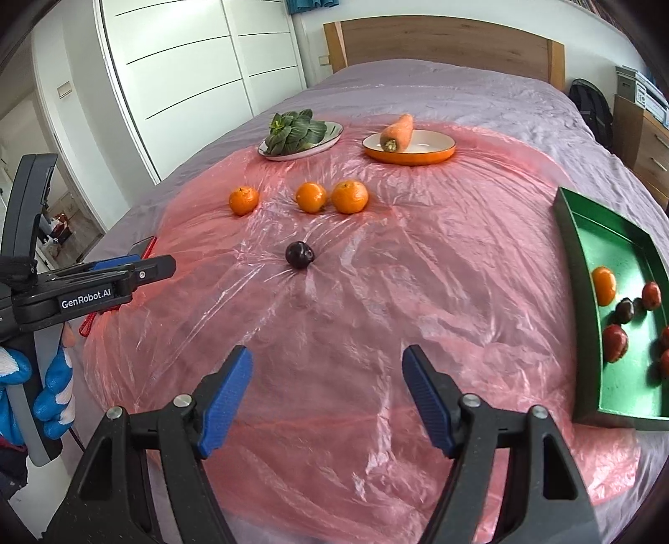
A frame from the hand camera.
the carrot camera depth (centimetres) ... 36.5
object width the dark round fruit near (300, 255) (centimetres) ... 2.9
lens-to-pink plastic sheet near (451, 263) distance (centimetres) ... 20.9
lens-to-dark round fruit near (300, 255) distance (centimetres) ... 25.0
